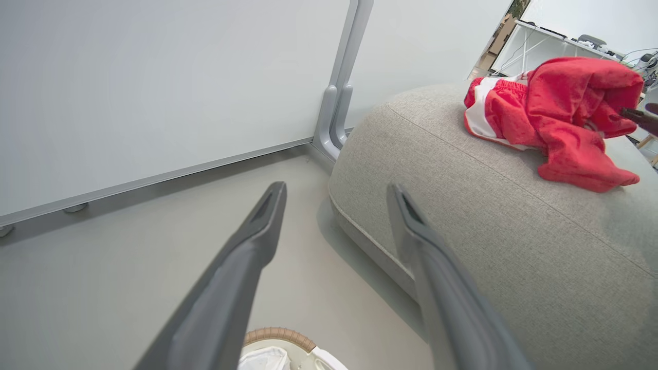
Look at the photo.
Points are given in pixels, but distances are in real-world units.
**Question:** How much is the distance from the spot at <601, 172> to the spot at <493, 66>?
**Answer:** 4192 millimetres.

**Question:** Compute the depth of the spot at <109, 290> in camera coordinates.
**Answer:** 380 millimetres.

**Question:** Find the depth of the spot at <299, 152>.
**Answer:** 813 millimetres.

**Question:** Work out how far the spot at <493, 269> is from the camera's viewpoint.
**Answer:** 324 millimetres.

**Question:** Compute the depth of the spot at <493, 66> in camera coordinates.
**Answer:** 3567 millimetres.

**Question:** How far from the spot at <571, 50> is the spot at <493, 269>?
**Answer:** 3917 millimetres.

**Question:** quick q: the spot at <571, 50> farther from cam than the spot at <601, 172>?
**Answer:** Yes.

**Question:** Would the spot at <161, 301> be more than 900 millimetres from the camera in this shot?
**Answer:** No.

